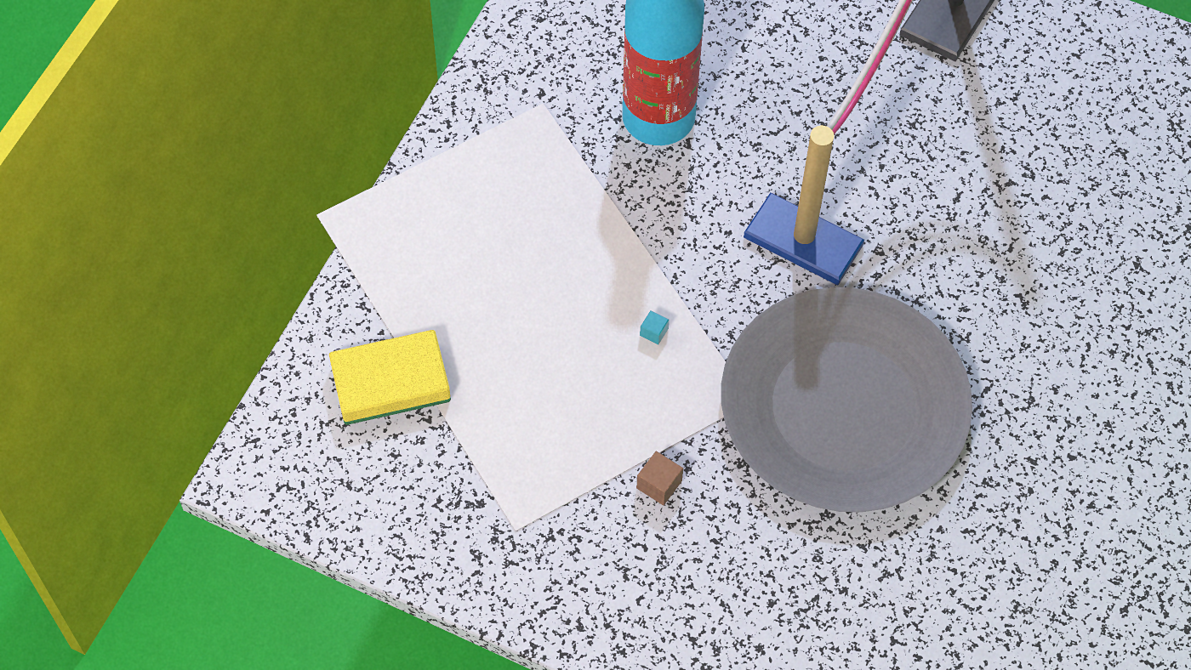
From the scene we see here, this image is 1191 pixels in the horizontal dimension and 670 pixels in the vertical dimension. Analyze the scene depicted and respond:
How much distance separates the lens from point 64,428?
2408mm

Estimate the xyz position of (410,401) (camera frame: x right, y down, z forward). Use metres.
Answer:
(-0.176, 0.063, 2.080)

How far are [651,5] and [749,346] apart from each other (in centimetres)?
33.9

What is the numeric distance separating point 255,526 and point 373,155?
105.7cm

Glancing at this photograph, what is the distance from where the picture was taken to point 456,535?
204.0 cm

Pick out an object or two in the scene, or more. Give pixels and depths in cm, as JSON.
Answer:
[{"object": "cube", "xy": [659, 478], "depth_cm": 203.4}, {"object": "plate", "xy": [846, 400], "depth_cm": 210.2}]

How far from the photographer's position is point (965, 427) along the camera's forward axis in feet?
6.787

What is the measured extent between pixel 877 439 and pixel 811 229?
0.221 metres

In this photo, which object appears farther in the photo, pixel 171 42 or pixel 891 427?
pixel 171 42

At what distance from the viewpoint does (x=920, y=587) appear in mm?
2018

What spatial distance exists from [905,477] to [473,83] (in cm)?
61.8

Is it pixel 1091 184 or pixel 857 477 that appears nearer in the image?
pixel 857 477

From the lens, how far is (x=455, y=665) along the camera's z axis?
2734 mm

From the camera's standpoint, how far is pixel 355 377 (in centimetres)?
208.3

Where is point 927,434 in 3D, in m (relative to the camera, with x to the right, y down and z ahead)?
(0.316, 0.094, 2.080)

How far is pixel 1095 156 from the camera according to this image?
7.355 feet

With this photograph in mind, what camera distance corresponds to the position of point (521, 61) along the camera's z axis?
2.292 metres
